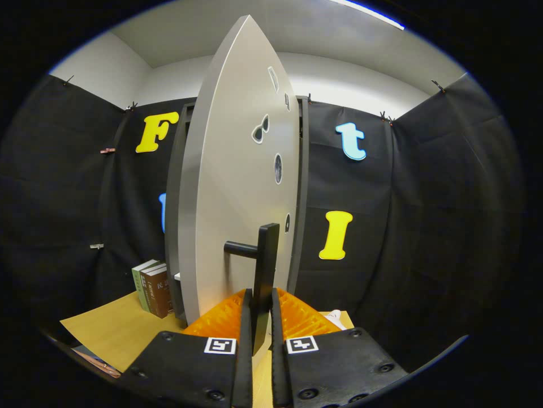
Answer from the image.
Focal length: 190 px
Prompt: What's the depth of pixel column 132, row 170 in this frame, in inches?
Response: Maybe 32.4 in.

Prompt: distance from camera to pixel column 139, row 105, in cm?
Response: Looks like 86.3 cm.

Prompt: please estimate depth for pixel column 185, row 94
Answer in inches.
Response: It's roughly 34.6 in from the lens.

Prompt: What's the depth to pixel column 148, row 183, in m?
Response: Somewhere near 0.824 m.

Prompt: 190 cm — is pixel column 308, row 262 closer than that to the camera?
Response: yes

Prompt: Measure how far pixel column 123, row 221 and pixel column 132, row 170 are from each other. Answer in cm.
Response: Approximately 35.0 cm.

